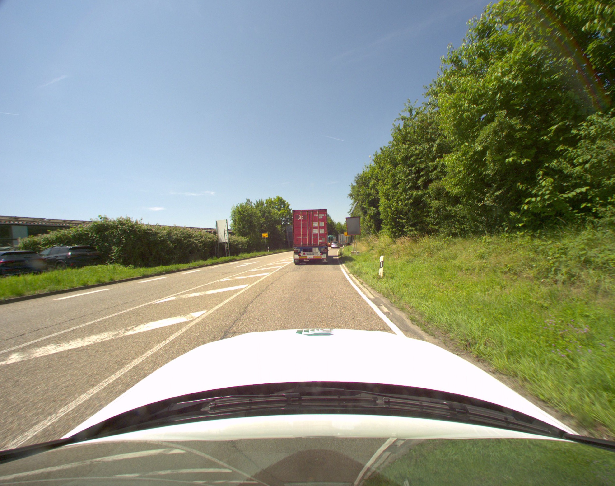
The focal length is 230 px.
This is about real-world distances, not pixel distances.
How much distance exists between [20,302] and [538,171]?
573 inches

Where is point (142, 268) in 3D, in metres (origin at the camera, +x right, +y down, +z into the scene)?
(-10.11, 1.55, 13.70)

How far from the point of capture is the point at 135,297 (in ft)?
22.3

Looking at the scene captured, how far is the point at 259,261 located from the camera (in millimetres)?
19722

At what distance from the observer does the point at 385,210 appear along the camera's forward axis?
15828mm

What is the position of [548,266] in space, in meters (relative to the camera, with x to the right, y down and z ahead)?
(5.14, 0.53, 5.00)

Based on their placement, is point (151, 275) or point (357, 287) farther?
point (151, 275)

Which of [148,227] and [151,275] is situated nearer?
[151,275]

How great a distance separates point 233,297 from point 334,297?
2.83m

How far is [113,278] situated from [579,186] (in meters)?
16.3

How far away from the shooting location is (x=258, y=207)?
44.2 meters

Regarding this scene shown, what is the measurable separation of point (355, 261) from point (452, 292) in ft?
32.0

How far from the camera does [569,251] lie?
4561 mm

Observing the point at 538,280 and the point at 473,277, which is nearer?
the point at 538,280

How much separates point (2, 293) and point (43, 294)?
820mm

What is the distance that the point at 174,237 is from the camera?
58.1 ft

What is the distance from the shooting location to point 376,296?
646 cm

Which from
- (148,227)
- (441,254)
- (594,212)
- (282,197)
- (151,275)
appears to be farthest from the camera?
(282,197)

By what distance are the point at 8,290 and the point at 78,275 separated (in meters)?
2.25

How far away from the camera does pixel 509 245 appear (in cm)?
678

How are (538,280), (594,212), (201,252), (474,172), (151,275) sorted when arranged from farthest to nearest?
(201,252), (151,275), (474,172), (594,212), (538,280)

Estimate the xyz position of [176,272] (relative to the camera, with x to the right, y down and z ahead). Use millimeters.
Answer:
(-7752, 1763, 13230)

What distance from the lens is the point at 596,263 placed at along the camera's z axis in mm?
4134
